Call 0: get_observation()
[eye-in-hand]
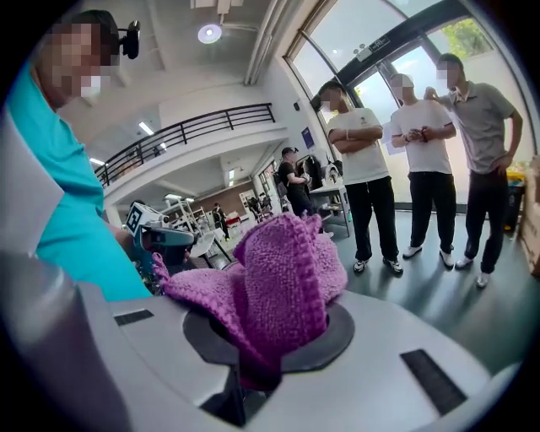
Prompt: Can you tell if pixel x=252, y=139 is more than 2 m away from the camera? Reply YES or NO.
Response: YES

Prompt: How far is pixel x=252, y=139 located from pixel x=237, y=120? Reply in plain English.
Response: Around 0.88 m, point to point.

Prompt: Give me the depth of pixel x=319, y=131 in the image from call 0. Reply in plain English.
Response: About 2.53 m.

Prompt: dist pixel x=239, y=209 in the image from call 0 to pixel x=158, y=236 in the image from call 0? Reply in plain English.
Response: Looks like 5.79 m.

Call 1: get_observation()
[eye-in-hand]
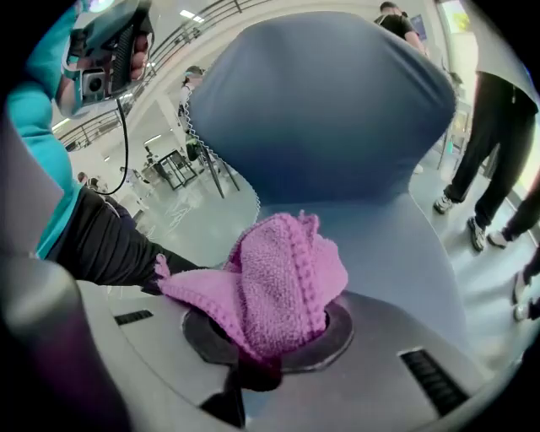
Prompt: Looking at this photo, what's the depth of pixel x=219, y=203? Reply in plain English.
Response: 1.31 m.

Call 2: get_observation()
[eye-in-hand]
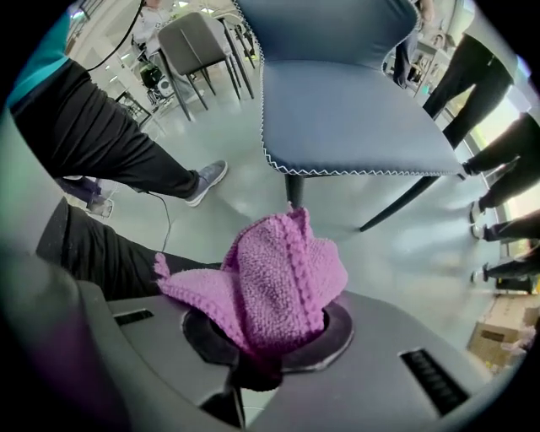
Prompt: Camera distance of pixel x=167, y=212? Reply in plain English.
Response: Maybe 0.67 m.

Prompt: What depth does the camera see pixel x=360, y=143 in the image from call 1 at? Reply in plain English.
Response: That's 0.18 m.

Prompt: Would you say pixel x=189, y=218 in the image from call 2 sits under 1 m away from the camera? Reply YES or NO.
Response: YES

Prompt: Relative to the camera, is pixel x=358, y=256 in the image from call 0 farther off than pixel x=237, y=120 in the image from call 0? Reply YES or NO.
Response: NO

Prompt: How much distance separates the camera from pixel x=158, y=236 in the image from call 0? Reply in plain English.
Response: It's 0.22 m away.

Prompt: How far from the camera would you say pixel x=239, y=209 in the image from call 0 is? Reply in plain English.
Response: 5.88 m, roughly.

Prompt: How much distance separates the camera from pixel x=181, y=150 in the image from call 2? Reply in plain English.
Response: It's about 0.84 m away.

